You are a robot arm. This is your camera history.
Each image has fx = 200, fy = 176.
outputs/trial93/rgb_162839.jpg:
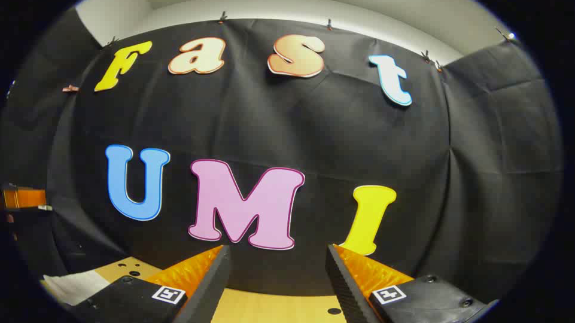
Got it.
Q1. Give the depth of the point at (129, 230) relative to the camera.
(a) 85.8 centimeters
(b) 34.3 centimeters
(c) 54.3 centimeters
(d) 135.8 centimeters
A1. (c)

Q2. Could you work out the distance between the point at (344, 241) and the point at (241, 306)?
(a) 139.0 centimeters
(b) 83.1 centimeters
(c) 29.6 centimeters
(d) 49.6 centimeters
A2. (d)

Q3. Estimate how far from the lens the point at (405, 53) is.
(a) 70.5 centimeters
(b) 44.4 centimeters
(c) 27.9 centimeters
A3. (a)

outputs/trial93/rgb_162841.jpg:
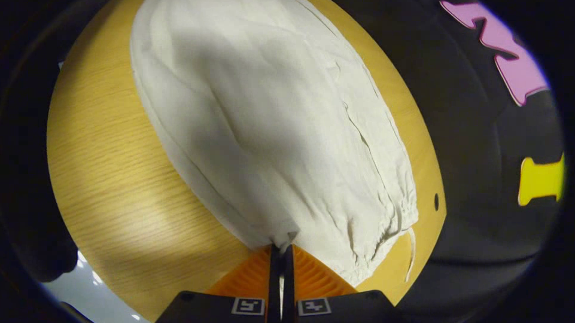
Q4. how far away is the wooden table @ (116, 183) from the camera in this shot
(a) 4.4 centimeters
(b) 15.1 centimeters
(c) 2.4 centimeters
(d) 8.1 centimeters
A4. (d)

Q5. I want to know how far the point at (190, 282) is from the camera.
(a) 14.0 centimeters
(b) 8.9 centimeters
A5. (b)

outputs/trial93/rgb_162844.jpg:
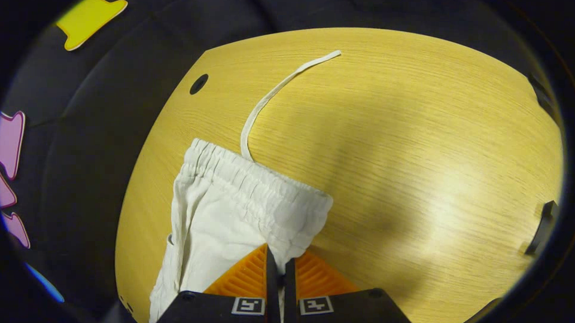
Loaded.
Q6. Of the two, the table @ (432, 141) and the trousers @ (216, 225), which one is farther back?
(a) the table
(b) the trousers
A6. (b)

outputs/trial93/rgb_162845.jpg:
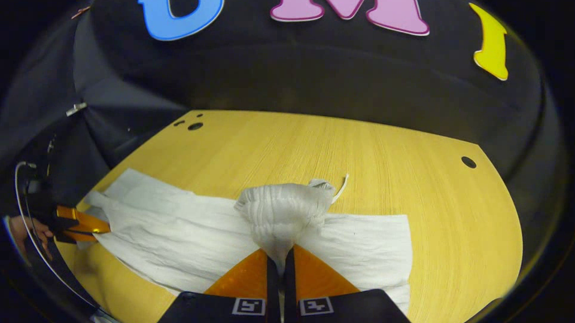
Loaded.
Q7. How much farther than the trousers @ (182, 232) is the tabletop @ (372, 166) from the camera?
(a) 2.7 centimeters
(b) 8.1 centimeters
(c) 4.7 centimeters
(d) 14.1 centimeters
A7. (d)

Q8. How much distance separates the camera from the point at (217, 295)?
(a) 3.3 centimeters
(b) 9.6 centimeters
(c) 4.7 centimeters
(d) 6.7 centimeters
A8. (d)

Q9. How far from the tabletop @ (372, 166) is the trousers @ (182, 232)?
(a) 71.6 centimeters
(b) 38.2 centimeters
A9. (b)

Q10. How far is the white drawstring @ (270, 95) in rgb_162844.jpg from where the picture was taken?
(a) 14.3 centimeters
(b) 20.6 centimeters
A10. (b)

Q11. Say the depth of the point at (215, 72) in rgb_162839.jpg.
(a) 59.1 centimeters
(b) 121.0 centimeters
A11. (a)

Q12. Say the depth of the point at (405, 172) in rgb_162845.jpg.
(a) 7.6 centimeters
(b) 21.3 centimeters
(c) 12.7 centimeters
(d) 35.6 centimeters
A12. (d)

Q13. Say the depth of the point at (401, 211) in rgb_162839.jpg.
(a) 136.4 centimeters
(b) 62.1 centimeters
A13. (b)

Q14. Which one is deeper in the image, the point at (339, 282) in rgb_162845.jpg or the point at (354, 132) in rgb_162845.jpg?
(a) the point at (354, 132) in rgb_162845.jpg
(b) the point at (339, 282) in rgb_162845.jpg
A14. (a)

